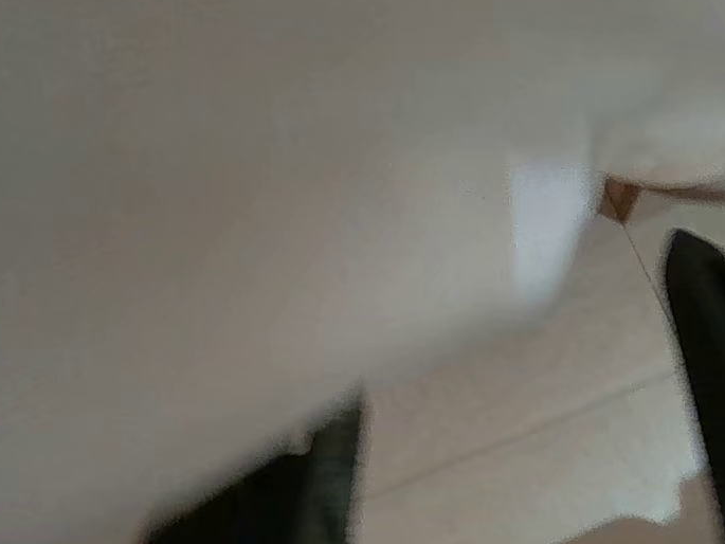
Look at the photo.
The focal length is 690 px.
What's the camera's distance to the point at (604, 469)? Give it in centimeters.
52.1 cm
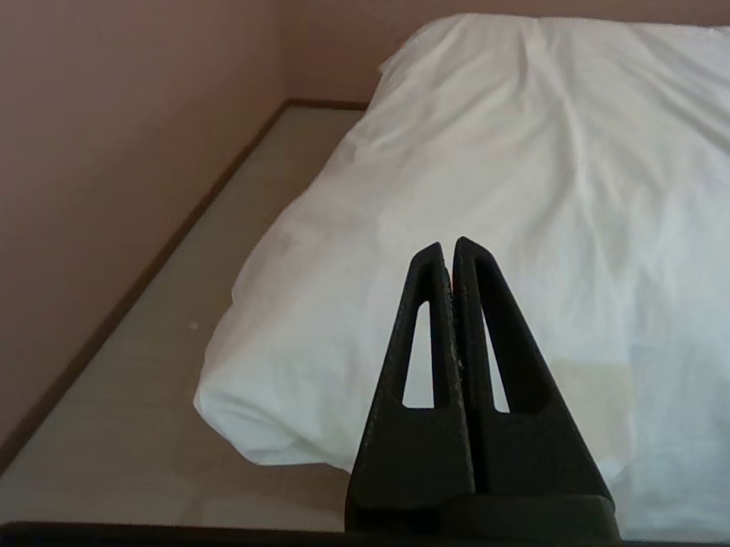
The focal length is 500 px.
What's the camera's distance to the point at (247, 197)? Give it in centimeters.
191.2 cm
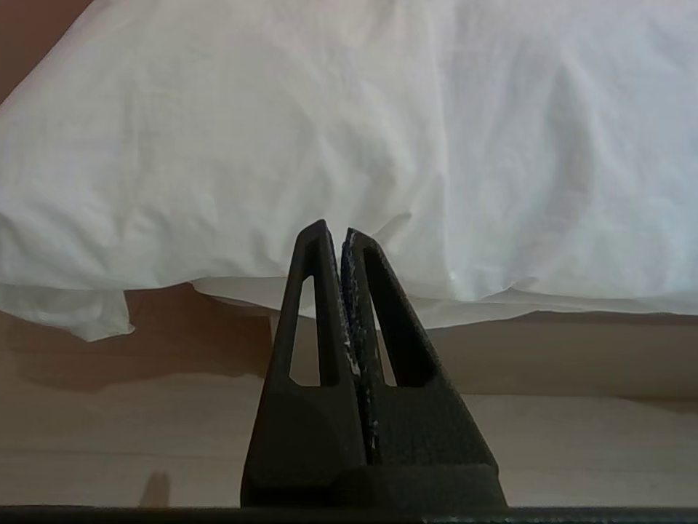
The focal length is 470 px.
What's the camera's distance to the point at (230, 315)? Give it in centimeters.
91.8 cm
